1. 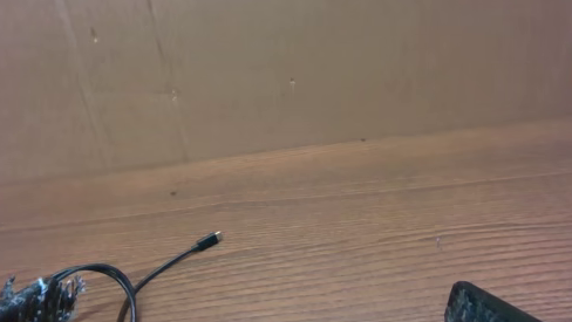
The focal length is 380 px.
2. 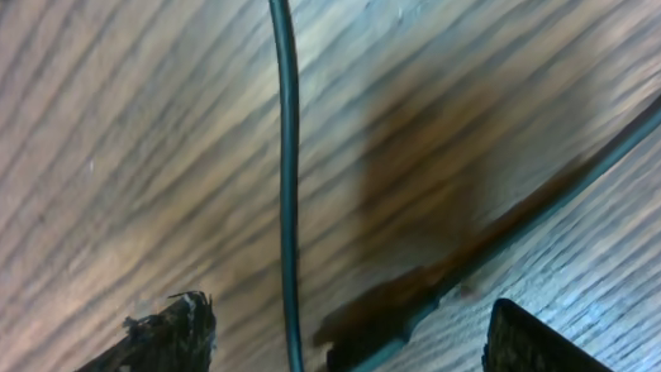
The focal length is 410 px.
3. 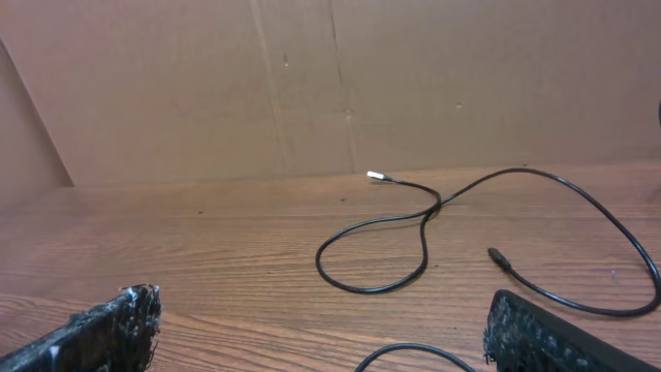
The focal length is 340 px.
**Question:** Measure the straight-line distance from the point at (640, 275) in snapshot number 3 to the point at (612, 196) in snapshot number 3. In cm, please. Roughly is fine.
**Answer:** about 16 cm

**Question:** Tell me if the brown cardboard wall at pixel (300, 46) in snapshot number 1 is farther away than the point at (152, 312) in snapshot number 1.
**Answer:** yes

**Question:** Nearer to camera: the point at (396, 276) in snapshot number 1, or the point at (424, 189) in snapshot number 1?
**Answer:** the point at (396, 276) in snapshot number 1

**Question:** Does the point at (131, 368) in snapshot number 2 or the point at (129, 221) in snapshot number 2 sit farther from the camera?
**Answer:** the point at (129, 221) in snapshot number 2

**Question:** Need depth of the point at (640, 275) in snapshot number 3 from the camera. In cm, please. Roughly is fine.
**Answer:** about 31 cm

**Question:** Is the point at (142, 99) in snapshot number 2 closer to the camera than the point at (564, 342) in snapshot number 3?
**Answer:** no

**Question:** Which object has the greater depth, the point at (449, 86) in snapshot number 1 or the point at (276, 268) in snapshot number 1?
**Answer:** the point at (449, 86) in snapshot number 1

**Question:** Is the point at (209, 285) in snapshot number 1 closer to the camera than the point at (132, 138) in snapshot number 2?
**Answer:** no

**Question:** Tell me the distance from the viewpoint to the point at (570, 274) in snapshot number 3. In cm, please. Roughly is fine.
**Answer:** about 33 cm

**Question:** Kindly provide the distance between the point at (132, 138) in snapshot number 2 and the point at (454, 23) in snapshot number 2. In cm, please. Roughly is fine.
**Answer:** about 9 cm

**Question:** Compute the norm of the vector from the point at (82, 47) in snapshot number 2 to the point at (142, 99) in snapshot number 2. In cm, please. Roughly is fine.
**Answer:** about 2 cm

